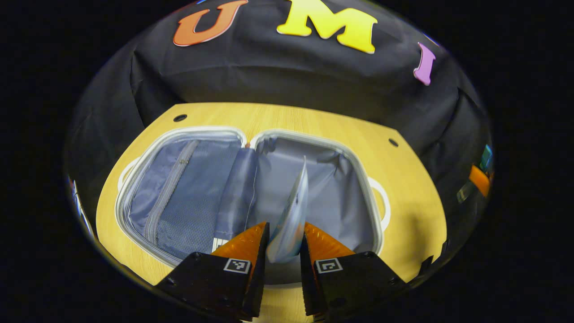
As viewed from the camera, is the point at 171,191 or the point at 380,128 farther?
the point at 380,128

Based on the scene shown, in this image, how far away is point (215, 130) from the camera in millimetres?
252

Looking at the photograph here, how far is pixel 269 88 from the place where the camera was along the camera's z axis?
43.6 cm

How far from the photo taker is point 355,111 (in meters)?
0.504

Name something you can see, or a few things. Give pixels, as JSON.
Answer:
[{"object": "thin flat sachet", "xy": [293, 211]}, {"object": "table", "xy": [412, 197]}]

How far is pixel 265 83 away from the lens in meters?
0.417

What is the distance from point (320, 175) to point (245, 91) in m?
0.418

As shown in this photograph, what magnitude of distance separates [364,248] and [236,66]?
2.037 feet

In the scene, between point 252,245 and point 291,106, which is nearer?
point 252,245

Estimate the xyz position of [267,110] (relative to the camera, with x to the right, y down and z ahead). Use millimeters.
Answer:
(-68, -214, 471)

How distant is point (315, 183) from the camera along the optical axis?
26.8 centimetres

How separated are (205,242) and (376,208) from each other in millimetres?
243

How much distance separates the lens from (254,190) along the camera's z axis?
21.9 cm

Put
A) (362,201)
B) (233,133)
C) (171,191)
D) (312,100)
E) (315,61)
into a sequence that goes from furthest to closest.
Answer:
1. (312,100)
2. (315,61)
3. (233,133)
4. (362,201)
5. (171,191)

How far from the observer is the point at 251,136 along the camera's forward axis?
1.173 ft

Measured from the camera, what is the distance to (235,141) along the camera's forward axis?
254mm

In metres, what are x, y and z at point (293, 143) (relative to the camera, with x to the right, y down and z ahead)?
(0.014, -0.044, 0.283)

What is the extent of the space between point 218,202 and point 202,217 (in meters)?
0.033
